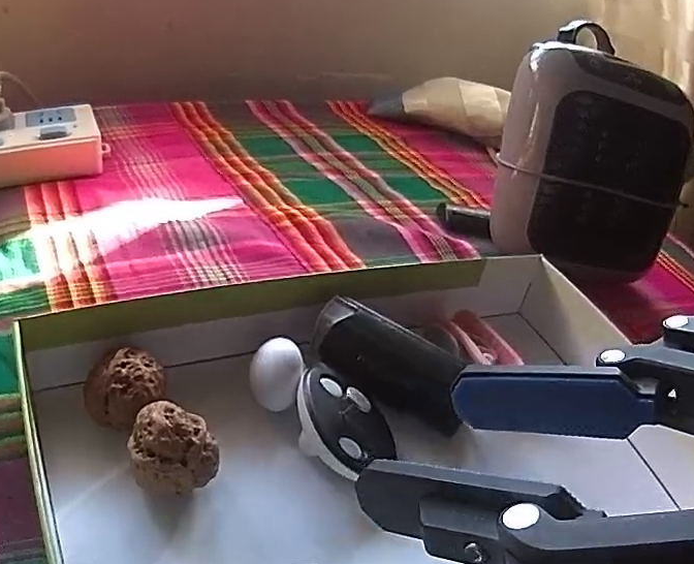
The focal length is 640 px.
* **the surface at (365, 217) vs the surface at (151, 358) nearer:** The surface at (151, 358).
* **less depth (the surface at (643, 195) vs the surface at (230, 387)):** The surface at (230, 387).
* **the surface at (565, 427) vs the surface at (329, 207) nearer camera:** The surface at (565, 427).
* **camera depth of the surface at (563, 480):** 23 cm.
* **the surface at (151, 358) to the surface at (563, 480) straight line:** 16 cm.
